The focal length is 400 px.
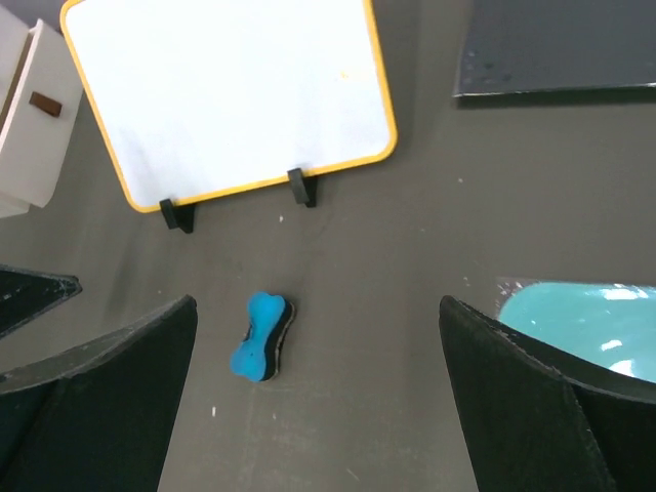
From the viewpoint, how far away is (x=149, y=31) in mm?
361

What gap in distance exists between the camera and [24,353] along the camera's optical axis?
47.9cm

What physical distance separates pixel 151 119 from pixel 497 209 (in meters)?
0.329

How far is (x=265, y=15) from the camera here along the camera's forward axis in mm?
333

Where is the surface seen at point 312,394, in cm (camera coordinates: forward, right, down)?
(32.7, -1.3, 11.8)

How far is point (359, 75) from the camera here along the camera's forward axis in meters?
0.333

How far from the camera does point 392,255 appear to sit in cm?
33.8

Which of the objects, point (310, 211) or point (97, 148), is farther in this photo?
point (97, 148)

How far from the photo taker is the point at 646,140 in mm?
290

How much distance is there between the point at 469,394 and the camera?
10.8 cm

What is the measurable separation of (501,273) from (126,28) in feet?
1.284

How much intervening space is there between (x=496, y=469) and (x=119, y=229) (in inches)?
19.37

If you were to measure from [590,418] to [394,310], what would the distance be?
10.28 inches

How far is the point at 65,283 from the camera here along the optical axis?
0.327 m

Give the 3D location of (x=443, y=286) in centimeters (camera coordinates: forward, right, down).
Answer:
(31.4, 9.0, 2.9)

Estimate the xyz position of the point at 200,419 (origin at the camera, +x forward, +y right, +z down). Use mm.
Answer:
(360, -115, 154)

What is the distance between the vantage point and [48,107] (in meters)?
0.563

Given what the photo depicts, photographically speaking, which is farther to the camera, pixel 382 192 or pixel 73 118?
pixel 73 118

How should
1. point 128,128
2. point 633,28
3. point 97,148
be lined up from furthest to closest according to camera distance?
point 97,148 → point 128,128 → point 633,28

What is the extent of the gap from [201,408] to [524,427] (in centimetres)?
33.8

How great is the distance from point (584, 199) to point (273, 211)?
0.267 meters

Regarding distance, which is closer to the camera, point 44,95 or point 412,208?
point 412,208

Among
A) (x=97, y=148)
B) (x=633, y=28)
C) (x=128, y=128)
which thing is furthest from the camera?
(x=97, y=148)
